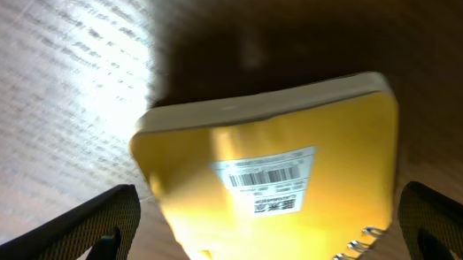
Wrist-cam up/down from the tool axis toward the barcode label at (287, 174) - Up.
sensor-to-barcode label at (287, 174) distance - 8cm.
